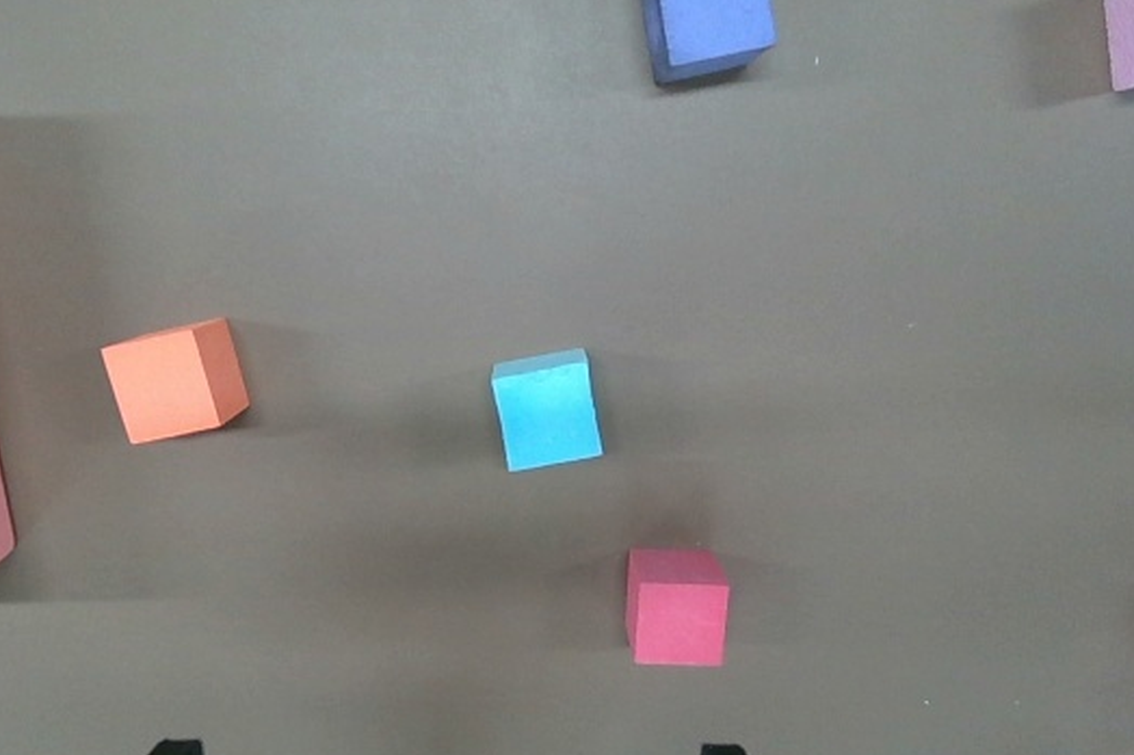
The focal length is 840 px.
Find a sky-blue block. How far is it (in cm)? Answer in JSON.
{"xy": [542, 394], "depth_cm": 50.6}
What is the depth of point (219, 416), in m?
0.519
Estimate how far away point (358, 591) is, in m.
0.615
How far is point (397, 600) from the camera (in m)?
0.617
